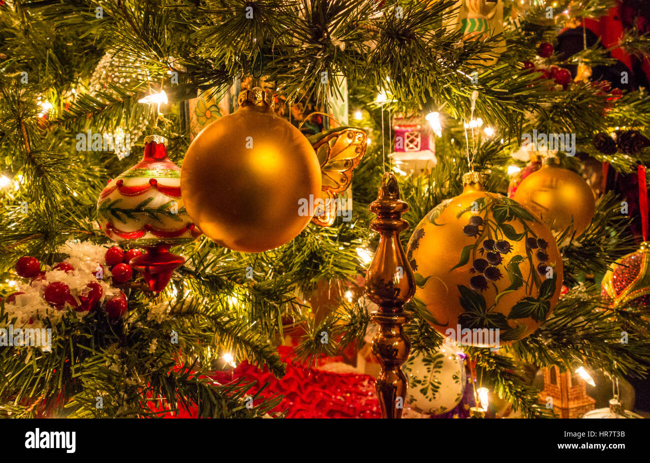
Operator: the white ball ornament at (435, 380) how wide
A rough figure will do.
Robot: 52 mm
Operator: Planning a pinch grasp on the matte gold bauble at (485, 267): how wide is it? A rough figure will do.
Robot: 81 mm
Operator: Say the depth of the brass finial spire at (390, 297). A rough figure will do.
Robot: 301 mm
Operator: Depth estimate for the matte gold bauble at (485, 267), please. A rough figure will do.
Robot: 306 mm
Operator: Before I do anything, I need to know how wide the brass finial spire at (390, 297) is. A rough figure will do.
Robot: 24 mm
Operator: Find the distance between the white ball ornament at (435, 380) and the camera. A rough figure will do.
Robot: 436 mm
